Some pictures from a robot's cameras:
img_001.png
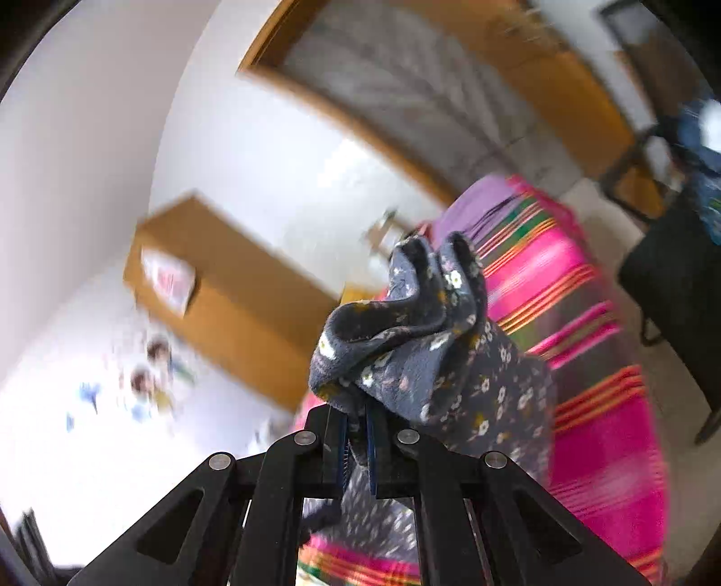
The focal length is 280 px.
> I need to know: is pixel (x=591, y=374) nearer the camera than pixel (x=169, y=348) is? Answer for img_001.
Yes.
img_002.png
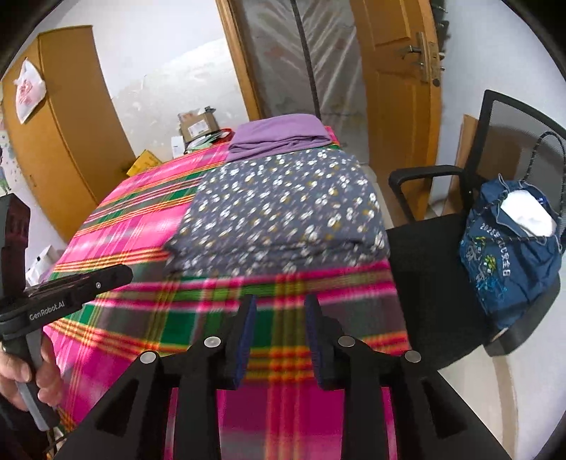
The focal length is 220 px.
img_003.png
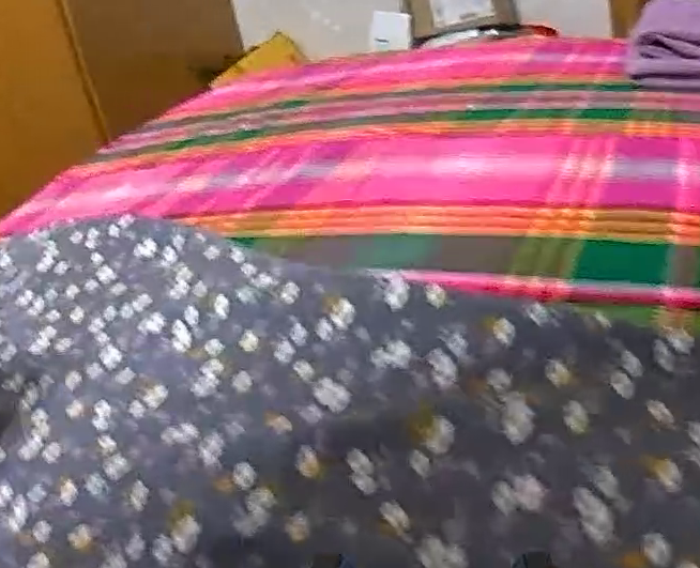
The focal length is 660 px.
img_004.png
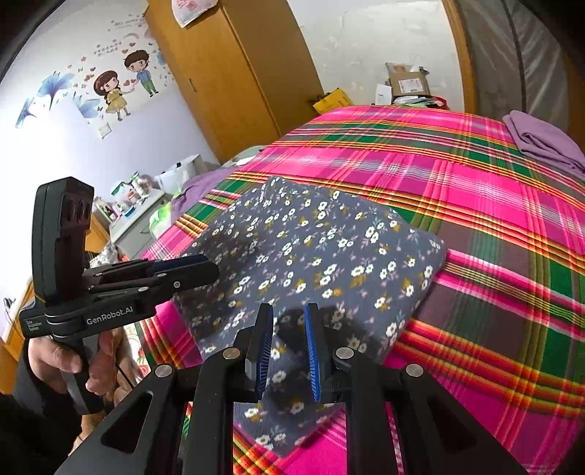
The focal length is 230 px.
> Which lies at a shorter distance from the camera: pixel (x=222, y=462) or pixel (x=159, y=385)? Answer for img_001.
pixel (x=222, y=462)
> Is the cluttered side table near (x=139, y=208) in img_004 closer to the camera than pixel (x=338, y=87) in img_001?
Yes.
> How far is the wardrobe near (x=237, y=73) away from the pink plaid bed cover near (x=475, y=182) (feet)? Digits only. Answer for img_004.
4.0
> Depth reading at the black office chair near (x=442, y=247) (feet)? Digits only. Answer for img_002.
1.7
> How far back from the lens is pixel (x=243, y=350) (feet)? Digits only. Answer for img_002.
0.3
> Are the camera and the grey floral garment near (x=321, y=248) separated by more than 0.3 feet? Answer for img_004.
Yes.
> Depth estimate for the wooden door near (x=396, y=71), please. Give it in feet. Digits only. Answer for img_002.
2.0
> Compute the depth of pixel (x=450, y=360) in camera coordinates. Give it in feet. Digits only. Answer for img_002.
1.1
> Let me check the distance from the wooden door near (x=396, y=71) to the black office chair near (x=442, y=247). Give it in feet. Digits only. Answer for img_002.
2.5
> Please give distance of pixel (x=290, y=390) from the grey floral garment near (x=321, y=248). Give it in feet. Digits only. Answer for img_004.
0.3
